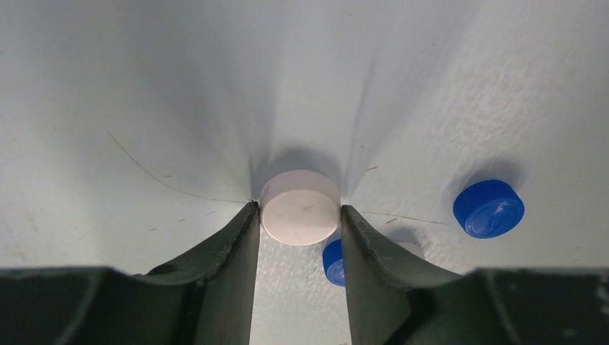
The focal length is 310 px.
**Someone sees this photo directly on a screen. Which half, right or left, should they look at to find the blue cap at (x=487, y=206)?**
right

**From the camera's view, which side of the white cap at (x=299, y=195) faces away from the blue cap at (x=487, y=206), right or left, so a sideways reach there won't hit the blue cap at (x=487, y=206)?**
left

